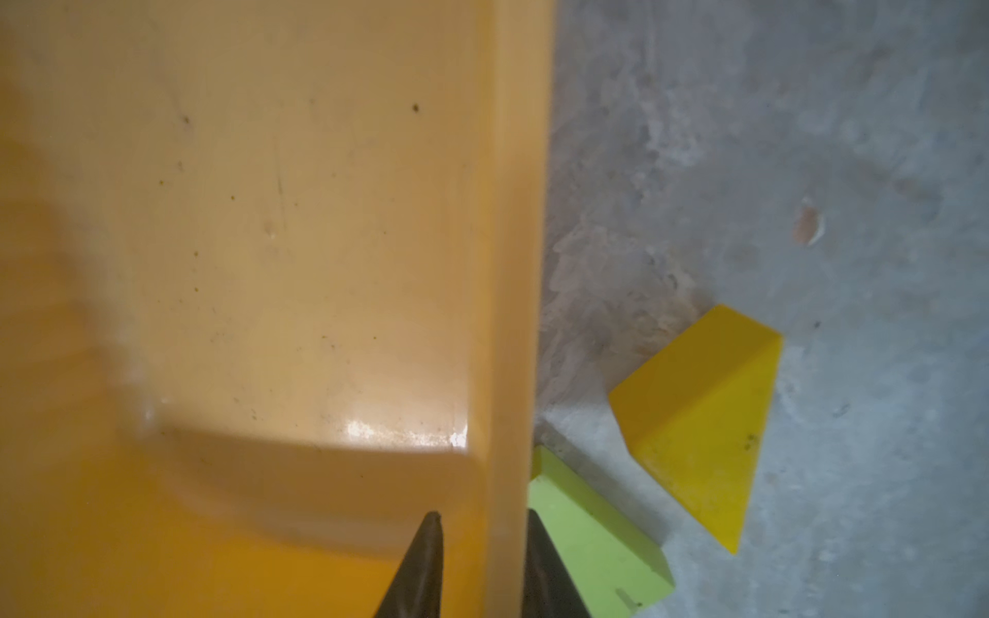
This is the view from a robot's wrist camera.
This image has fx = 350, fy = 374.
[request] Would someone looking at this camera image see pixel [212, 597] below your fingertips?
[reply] Yes.
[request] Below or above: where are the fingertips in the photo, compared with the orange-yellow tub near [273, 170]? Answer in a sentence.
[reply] In the photo, the fingertips are below the orange-yellow tub near [273, 170].
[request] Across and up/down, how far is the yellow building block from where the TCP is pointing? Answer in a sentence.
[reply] 5.0 cm to the right and 3.5 cm up should do it.
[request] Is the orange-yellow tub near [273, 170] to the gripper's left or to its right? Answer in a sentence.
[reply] The answer is left.
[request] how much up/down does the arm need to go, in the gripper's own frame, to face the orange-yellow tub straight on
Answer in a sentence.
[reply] Moving 8.0 cm up aligns it.
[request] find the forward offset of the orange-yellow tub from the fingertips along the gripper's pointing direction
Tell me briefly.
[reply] The orange-yellow tub: 4.9 cm.
